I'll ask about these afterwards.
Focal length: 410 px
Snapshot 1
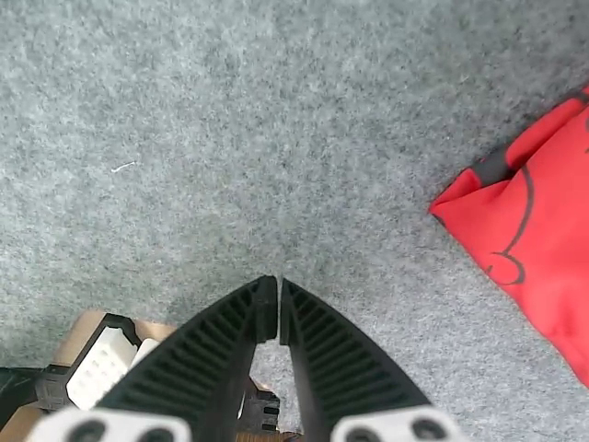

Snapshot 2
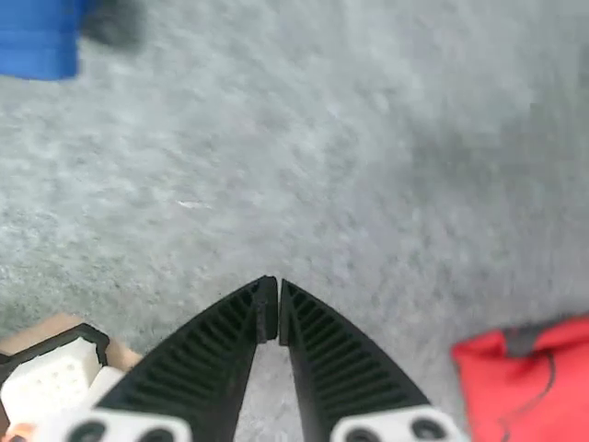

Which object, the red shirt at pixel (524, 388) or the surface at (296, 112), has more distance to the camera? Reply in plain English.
The red shirt at pixel (524, 388) is the more distant one.
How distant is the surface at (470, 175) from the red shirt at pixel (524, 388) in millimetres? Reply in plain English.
Close to 107 millimeters.
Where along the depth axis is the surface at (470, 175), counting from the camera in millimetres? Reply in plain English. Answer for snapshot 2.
Its depth is about 178 millimeters.
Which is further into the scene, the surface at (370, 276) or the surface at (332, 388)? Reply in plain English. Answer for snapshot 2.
The surface at (370, 276), by depth.
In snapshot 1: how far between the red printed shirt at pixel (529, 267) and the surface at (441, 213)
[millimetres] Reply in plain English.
I'd say 45 millimeters.
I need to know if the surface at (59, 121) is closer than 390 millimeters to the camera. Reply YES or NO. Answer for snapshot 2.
YES
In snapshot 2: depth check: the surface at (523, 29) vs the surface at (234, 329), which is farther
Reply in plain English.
Looks like the surface at (523, 29).
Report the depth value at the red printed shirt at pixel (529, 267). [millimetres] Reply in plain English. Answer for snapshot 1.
Approximately 187 millimeters.
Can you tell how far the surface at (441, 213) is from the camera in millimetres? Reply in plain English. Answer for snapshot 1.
Roughly 196 millimeters.
